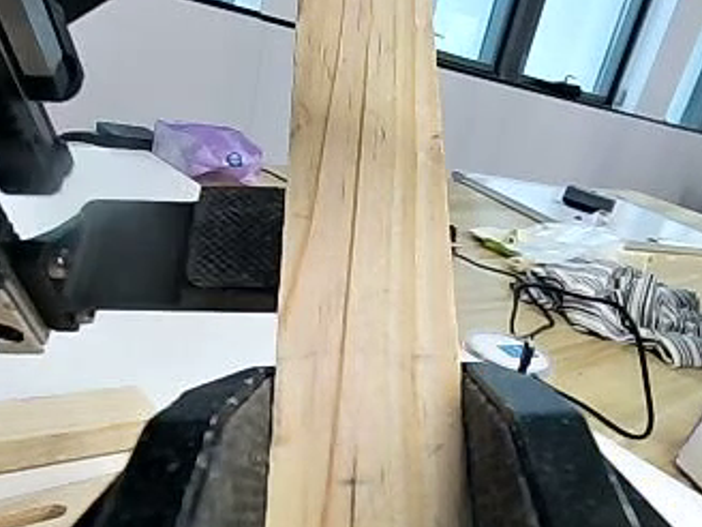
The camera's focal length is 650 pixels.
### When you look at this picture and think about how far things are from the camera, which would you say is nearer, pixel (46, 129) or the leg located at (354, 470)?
the leg located at (354, 470)

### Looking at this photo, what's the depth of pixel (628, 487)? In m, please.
0.062 metres

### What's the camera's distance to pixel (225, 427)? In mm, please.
72 millimetres

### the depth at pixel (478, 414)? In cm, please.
8.5 centimetres

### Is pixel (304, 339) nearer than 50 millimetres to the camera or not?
nope

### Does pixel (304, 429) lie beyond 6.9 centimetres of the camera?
yep

